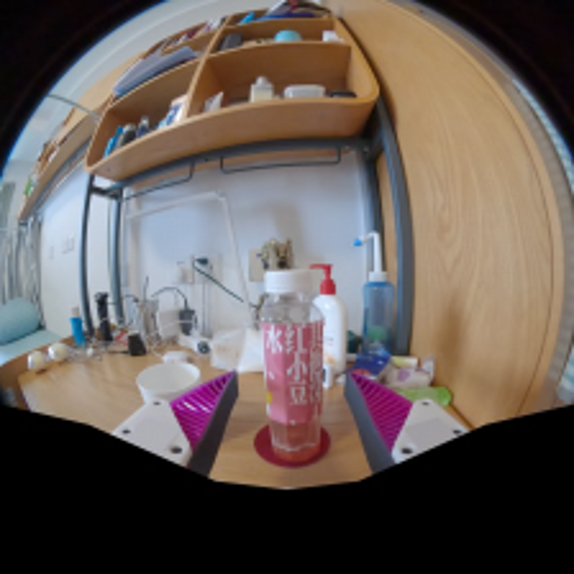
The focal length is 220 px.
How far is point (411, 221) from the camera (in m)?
0.366
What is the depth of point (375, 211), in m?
0.519
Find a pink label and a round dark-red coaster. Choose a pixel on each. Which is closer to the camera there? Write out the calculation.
Pink label: pixel (293, 354), depth: about 16.3 cm
Round dark-red coaster: pixel (265, 447), depth: about 20.4 cm
Depths: 16.3 < 20.4
Answer: pink label
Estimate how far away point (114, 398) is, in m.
0.249
